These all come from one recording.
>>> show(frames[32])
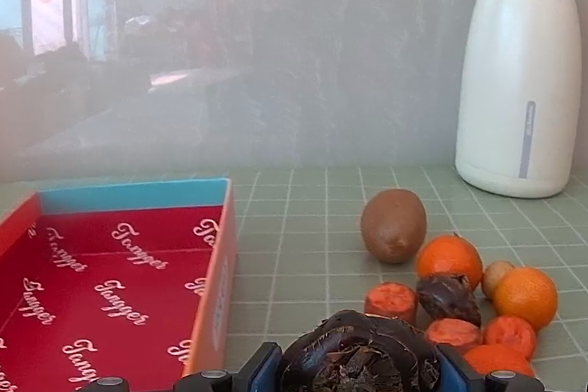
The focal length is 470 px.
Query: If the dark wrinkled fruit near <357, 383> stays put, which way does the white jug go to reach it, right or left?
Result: left
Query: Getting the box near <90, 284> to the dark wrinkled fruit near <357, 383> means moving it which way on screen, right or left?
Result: right
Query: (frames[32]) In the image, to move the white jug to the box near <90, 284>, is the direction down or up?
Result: down
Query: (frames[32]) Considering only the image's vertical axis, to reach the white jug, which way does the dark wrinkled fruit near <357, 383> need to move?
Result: up
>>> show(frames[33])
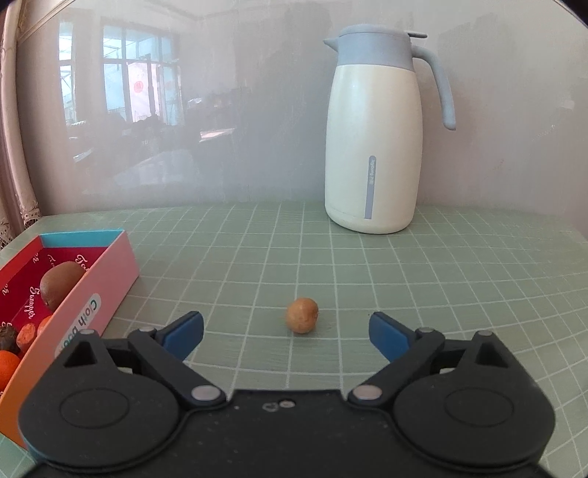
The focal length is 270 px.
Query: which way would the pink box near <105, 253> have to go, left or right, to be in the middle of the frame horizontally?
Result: right
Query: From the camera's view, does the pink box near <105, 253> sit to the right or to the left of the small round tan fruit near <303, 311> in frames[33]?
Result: left
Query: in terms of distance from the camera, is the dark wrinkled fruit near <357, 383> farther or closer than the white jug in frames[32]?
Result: closer
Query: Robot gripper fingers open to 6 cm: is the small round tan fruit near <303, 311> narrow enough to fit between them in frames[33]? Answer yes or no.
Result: yes
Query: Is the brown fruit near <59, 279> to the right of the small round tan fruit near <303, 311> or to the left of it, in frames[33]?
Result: left
